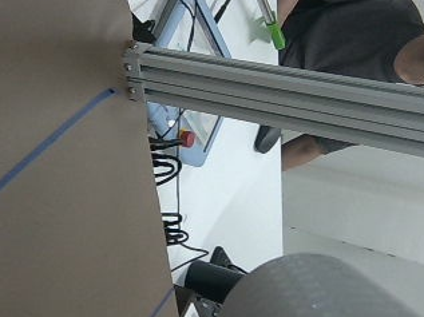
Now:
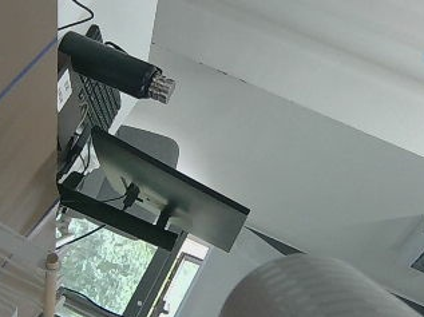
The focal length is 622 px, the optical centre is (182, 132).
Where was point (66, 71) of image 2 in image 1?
[190, 306]
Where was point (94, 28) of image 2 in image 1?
[218, 250]
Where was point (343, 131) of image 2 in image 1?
out of view
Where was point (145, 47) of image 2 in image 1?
[276, 247]
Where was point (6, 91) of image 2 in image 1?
out of view
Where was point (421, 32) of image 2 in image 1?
out of view
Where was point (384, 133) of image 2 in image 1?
out of view
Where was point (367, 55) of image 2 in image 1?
out of view
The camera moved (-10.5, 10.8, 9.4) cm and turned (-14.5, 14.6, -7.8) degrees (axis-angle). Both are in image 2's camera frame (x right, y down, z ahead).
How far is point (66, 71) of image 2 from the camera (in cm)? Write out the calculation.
In image 1: (190, 306)
Lens distortion: small
With the camera's turn undone = (190, 306) rotated by (14.5, -14.6, 7.8) degrees = (18, 135)
Parallax in y = 135 - 71 = 64 px
Pixels from centre = 135 - 132 = 3 px
Depth = (focal length * move down - pixels from centre * move ahead) / parallax = (622 * 10.8 - 3 * 9.4) / 64 = (6717.6 - 28.2) / 64 = 6689.4 / 64 = 104.5 cm
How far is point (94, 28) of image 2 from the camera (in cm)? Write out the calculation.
In image 1: (218, 250)
Lens distortion: small
With the camera's turn undone = (218, 250) rotated by (14.5, -14.6, 7.8) degrees = (52, 84)
Parallax in y = 84 - 28 = 56 px
Pixels from centre = 84 - 132 = -48 px
Depth = (focal length * move down - pixels from centre * move ahead) / parallax = (622 * 10.8 - (-48) * 9.4) / 56 = (6717.6 - (-451.2)) / 56 = 7168.8 / 56 = 128.0 cm
